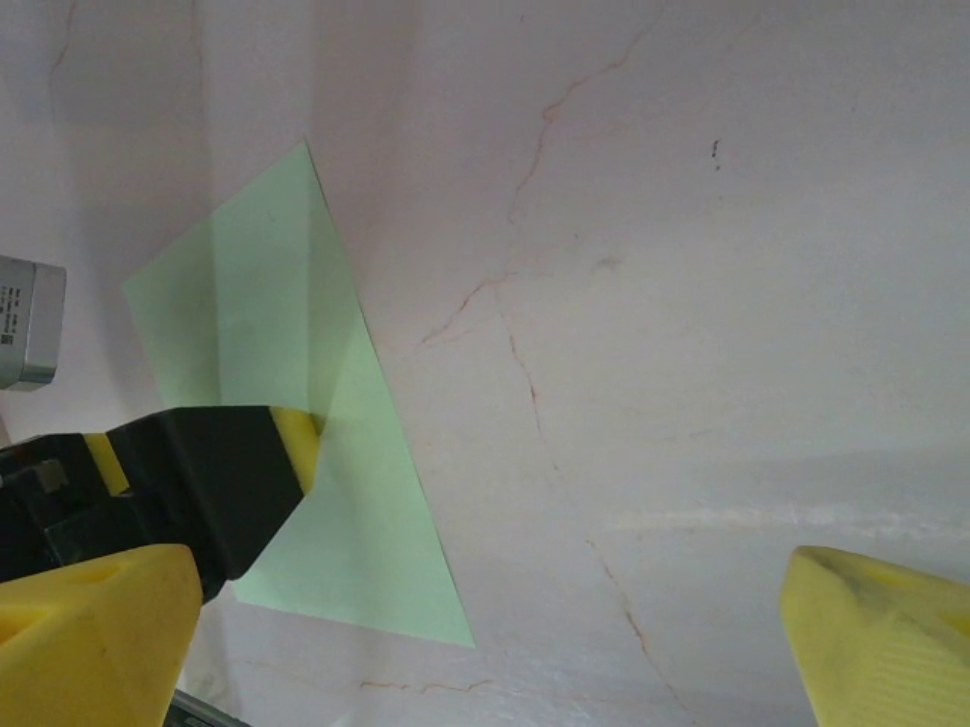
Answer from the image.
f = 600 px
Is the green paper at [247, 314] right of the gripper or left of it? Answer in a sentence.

Relative to my fingers, the green paper at [247, 314] is on my left.

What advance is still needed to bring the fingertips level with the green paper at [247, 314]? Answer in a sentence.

The axial distance from the jaws to the green paper at [247, 314] is 0.17 metres.

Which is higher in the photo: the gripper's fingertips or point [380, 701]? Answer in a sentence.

The gripper's fingertips are higher in the photo.

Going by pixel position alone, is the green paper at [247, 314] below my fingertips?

No.

